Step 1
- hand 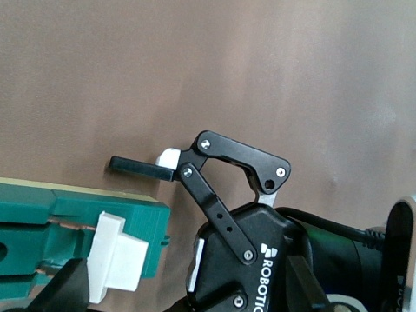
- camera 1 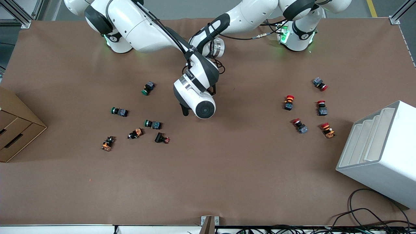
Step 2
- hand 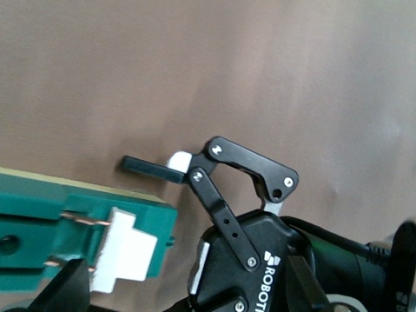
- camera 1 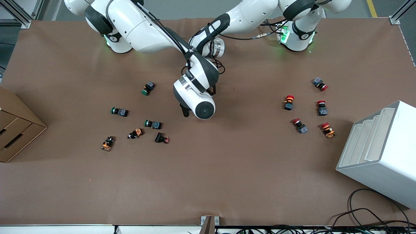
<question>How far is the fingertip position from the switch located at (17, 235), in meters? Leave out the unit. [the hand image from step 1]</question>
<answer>0.077</answer>
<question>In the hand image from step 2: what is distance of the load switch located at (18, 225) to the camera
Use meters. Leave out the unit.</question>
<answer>0.138</answer>
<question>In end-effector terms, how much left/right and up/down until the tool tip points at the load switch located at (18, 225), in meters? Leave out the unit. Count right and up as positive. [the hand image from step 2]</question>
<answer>(-0.069, 0.027)</answer>
